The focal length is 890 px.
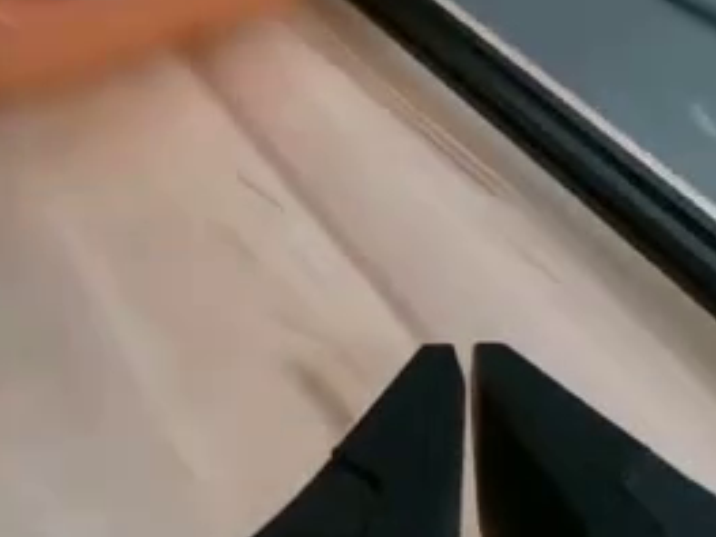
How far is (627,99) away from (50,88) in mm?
1515

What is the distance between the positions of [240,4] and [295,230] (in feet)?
0.483

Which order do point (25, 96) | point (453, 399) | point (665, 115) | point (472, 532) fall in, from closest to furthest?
point (453, 399) < point (472, 532) < point (25, 96) < point (665, 115)

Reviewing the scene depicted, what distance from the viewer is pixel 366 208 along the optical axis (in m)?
0.359

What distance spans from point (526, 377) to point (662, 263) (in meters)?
0.260

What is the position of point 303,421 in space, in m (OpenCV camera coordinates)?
(-0.018, 0.050, 0.295)

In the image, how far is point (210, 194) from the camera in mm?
366

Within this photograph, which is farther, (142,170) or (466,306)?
(142,170)

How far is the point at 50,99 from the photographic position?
0.409 meters

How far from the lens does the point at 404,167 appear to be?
0.375 meters

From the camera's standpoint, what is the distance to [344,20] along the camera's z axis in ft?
1.467

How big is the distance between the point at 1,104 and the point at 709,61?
5.634 feet

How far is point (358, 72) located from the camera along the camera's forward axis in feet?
1.377

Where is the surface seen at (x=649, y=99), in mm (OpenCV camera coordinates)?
(585, -339, 1742)

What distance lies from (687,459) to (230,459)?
0.147 metres

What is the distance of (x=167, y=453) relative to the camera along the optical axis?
288 mm

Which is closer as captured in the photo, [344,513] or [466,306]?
[344,513]

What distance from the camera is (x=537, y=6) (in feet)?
6.416

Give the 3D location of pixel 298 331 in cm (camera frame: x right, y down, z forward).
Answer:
(-2.1, 2.2, 32.0)

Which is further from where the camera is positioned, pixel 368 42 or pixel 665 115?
pixel 665 115

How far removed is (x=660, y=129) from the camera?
5.527 feet

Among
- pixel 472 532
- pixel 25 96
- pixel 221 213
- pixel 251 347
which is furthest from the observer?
pixel 25 96
